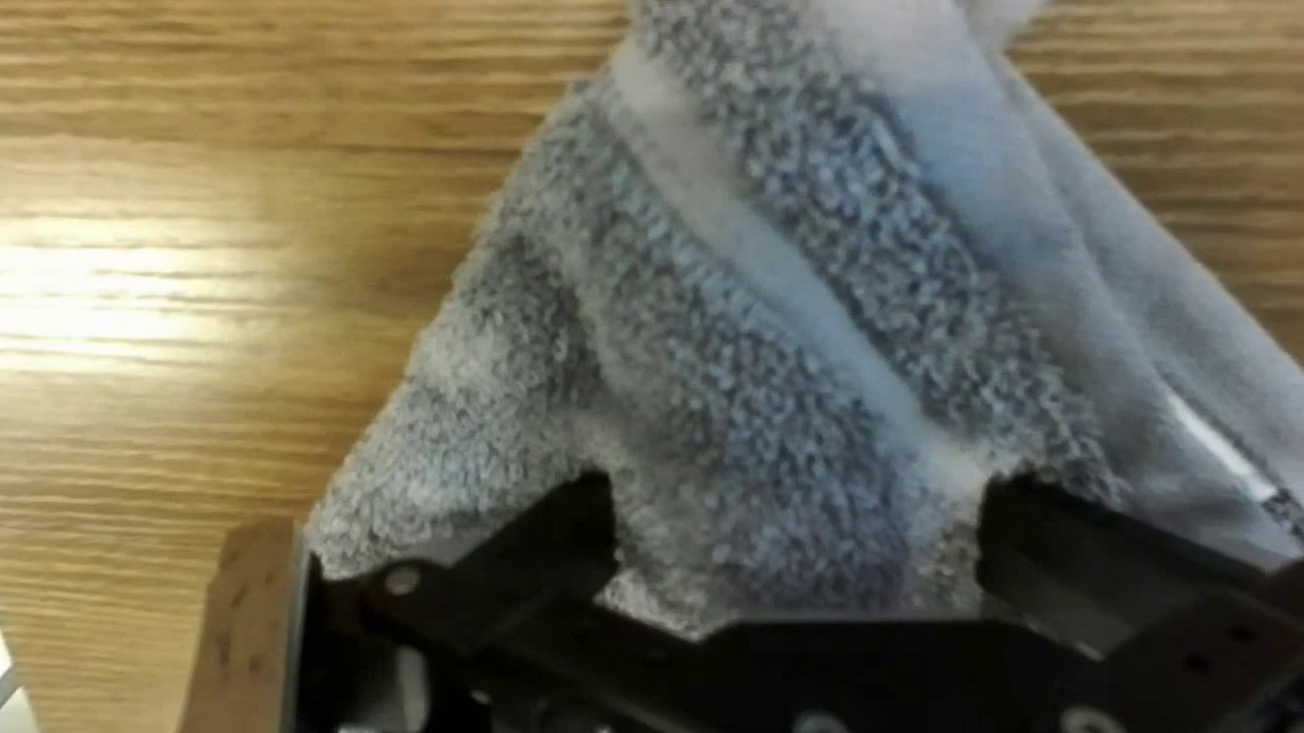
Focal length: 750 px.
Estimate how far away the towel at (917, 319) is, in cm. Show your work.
Physical span ~ 13.2 cm
Edges: (434, 319), (1253, 319)
Span in the image = 1253 - 434 = 819 px
Depth = focal length * physical span / span in the image = 750 * 13.2 / 819 = 12.1 cm
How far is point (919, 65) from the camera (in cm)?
10.7
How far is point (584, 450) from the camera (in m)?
0.134
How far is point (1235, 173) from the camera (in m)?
0.113
